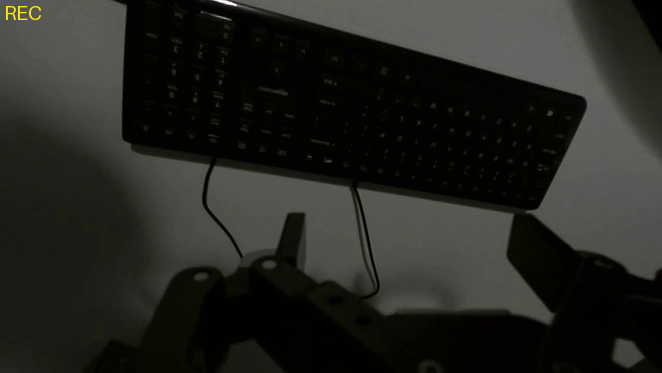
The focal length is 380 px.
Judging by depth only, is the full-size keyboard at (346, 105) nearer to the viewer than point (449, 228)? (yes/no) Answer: Yes
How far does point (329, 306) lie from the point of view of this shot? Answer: 8.9 cm
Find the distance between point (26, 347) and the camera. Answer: 45.2 cm
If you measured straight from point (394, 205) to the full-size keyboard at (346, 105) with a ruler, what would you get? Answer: 13.5 cm
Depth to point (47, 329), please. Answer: 44.5 cm
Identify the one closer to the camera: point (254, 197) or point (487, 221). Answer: Point (254, 197)
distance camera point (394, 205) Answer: 43.4 cm
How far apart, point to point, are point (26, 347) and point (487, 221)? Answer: 57.4 cm
